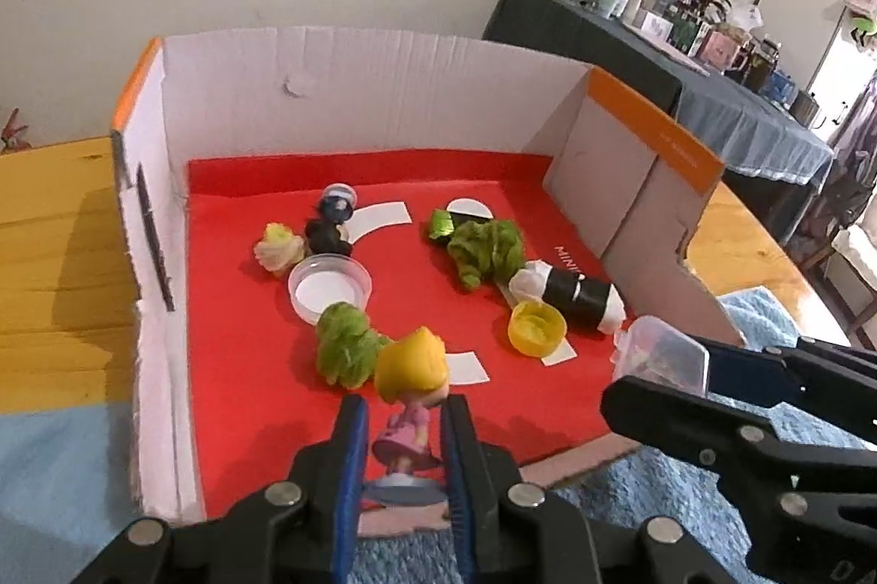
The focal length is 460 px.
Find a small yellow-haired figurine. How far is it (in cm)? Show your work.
Pixel: (412, 369)
Edge pixels: (404, 504), (411, 333)
Apparent size = √((411 − 404)² + (504 − 333)²) = 171 px
Physical size ≈ 4.5 cm
Depth = focal length × physical size ÷ apparent size = 460 × 4.5 ÷ 171 = 12.1 cm
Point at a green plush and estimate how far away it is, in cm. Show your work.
Pixel: (350, 346)
Edge pixels: (326, 381), (364, 313)
Apparent size = √((364 − 326)² + (381 − 313)²) = 78 px
Physical size ≈ 3.3 cm
Depth = focal length × physical size ÷ apparent size = 460 × 3.3 ÷ 78 = 19.5 cm
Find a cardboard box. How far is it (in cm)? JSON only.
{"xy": [629, 177], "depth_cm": 26.5}
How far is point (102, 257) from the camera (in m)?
0.23
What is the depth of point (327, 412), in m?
0.19
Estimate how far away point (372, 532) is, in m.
0.12
